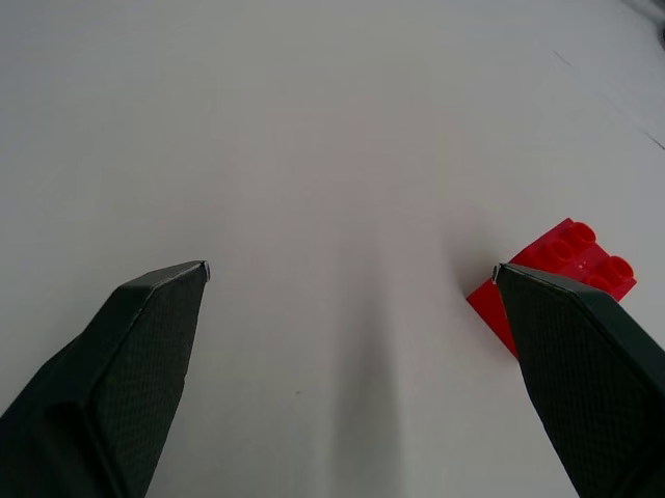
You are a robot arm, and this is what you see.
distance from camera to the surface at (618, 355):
6.0 cm
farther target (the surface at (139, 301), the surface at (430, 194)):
the surface at (430, 194)
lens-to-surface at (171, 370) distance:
7.9 cm
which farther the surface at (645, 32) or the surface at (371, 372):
the surface at (645, 32)
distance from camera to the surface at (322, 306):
14.1 cm
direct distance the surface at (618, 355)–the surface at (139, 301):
7.5 cm
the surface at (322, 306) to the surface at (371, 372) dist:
2.7 cm
